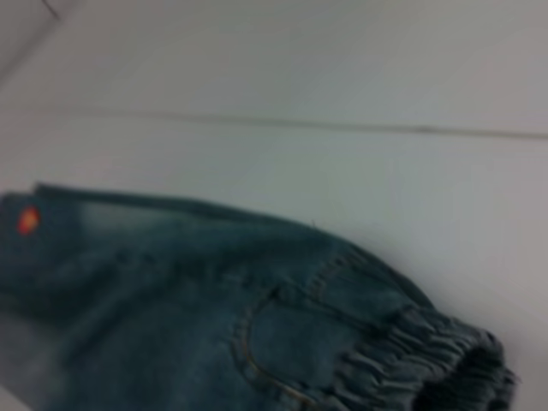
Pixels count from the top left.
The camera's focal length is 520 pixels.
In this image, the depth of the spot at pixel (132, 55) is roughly 710 mm.
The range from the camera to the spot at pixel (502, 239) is 317 mm.
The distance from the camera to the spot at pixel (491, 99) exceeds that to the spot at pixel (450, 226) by 51 mm.
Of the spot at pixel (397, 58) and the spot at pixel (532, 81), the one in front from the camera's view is the spot at pixel (532, 81).
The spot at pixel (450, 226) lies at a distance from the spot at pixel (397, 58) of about 192 mm.
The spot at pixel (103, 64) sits 732 mm from the camera.
